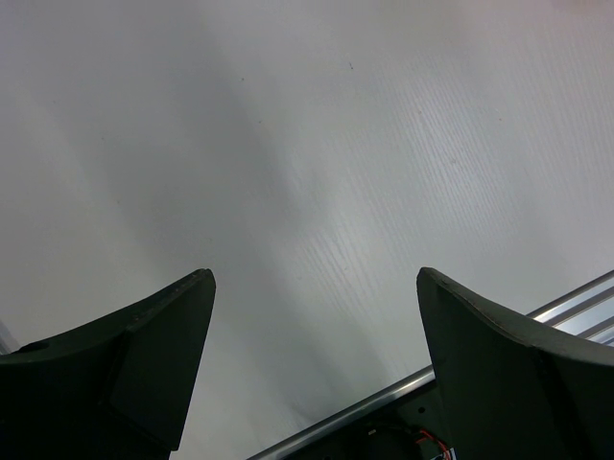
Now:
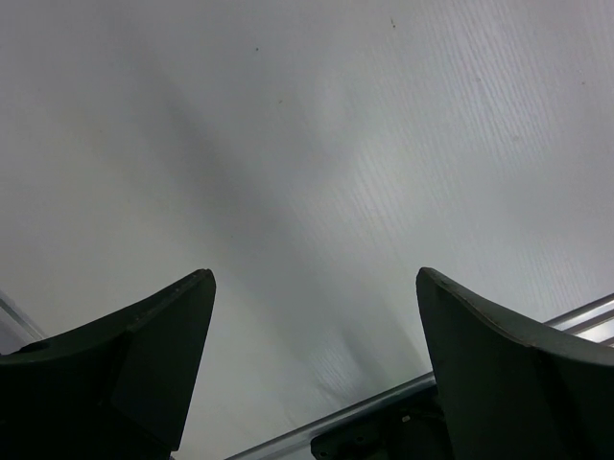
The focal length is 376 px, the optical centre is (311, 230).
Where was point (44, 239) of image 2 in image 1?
[34, 242]
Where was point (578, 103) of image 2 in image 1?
[496, 139]
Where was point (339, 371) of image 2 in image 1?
[307, 385]
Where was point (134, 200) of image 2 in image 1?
[125, 208]
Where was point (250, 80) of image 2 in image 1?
[235, 110]
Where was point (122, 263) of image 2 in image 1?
[105, 268]
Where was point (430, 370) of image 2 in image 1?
[394, 382]
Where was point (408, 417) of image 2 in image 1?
[374, 430]
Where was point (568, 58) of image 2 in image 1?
[483, 104]
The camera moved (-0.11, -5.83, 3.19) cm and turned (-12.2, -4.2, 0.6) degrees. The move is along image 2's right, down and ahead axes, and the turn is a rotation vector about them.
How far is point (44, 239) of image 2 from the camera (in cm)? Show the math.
Same point in image 1: (34, 242)
Lens distortion: small
With the camera's turn undone = (34, 242) rotated by (12.2, 4.2, -0.6) degrees = (71, 165)
Shift in y = 165 - 239 = -74 px
Pixels from centre = 165 - 230 = -65 px
Depth = (focal length * move down - pixels from centre * move ahead) / shift = (376 * (-5.83) - (-65) * 3.19) / (-74) = (-2192.08 - (-207.35)) / (-74) = -1984.73 / (-74) = 26.8 cm
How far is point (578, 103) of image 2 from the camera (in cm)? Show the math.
Same point in image 1: (496, 139)
Lens distortion: small
With the camera's turn undone = (496, 139) rotated by (12.2, 4.2, -0.6) degrees = (547, 40)
Shift in y = 40 - 103 = -63 px
Pixels from centre = 40 - 230 = -190 px
Depth = (focal length * move down - pixels from centre * move ahead) / shift = (376 * (-5.83) - (-190) * 3.19) / (-63) = (-2192.08 - (-606.1)) / (-63) = -1585.98 / (-63) = 25.2 cm
